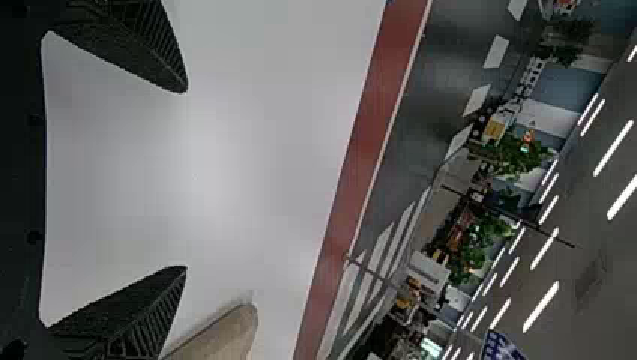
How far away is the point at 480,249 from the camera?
1125.3 centimetres

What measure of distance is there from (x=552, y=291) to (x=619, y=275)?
2187 mm

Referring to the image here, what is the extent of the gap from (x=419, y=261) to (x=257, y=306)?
26.186 ft

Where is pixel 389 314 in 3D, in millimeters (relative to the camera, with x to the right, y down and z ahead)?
(1911, 3648, 8701)

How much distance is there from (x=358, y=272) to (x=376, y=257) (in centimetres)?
71.0

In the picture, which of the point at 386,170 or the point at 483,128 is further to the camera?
the point at 483,128

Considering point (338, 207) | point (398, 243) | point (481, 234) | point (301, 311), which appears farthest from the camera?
point (481, 234)

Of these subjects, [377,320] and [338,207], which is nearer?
[338,207]

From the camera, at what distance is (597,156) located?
7.698m

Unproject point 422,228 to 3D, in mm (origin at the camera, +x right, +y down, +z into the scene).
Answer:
(2610, 1257, 8142)

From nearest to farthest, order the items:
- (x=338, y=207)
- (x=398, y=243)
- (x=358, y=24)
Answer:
(x=358, y=24)
(x=338, y=207)
(x=398, y=243)

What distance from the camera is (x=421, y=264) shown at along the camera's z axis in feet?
25.438

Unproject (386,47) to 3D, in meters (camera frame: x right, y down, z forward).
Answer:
(0.488, -0.942, 2.320)

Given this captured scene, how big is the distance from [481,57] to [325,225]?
598.5 cm

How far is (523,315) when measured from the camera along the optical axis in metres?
6.829

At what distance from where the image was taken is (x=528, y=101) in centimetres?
1343.9

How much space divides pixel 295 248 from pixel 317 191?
0.098 meters

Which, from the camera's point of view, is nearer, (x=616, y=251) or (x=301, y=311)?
(x=301, y=311)

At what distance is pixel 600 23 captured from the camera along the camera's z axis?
1129.1cm

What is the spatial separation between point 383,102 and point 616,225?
4.603 metres

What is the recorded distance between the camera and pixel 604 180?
20.623ft

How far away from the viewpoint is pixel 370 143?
2878 millimetres

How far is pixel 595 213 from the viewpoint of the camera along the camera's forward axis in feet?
19.151
